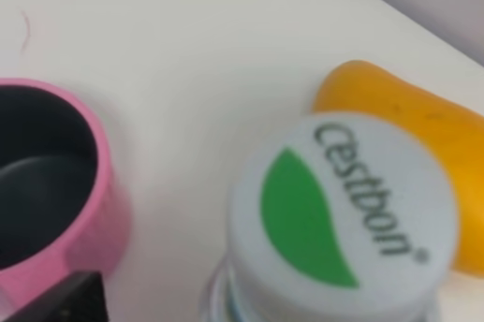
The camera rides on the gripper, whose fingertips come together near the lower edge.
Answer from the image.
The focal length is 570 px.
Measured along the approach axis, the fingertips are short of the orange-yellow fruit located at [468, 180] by 11.1 cm.
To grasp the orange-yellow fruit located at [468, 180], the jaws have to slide right.
